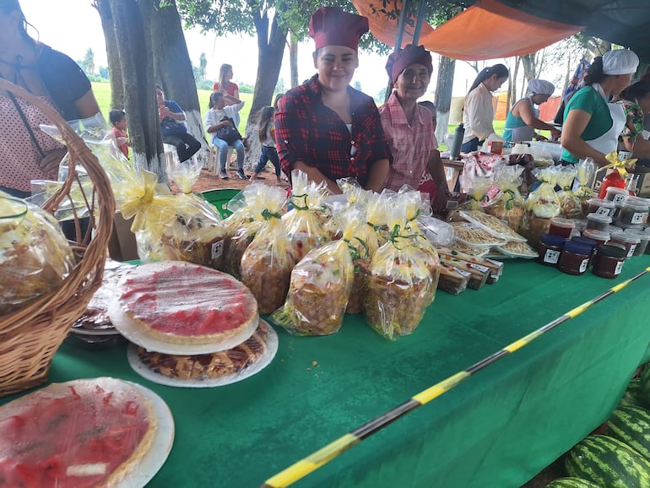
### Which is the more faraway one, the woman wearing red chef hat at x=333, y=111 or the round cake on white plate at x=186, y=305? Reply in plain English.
From the camera's viewpoint, the farther of the woman wearing red chef hat at x=333, y=111 and the round cake on white plate at x=186, y=305 is the woman wearing red chef hat.

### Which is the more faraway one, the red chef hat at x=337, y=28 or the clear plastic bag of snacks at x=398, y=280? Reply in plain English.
From the camera's viewpoint, the farther of the red chef hat at x=337, y=28 and the clear plastic bag of snacks at x=398, y=280 is the red chef hat.

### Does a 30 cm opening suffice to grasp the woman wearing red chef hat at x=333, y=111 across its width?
no

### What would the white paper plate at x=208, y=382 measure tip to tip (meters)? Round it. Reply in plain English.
The true length of the white paper plate at x=208, y=382, not its pixel size, is 0.27 m.

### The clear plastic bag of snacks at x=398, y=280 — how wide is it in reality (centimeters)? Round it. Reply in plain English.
The span of the clear plastic bag of snacks at x=398, y=280 from edge to edge is 15 cm.

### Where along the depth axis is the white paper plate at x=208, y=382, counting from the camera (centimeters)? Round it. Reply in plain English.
In camera coordinates, the white paper plate at x=208, y=382 has a depth of 85 cm.

